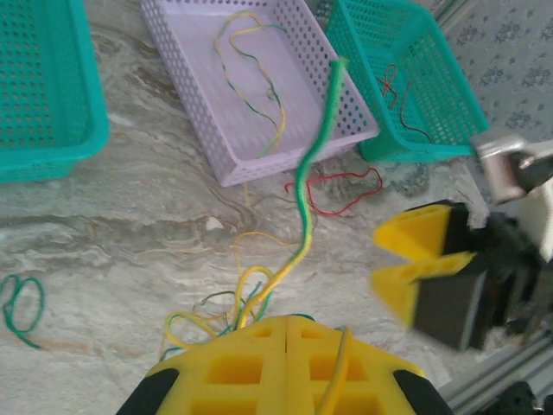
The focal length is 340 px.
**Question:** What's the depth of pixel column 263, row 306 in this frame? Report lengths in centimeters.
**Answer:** It's about 40.8 centimeters away.

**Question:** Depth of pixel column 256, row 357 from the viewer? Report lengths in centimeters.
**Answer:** I'd say 7.0 centimeters.

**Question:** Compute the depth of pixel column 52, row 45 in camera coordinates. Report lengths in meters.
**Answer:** Its depth is about 0.418 meters.

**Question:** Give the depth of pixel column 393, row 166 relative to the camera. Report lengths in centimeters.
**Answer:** It's 62.2 centimeters away.

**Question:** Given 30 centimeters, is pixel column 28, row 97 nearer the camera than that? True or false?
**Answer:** False

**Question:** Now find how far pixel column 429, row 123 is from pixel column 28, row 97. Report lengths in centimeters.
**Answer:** Straight line: 67.6 centimeters.

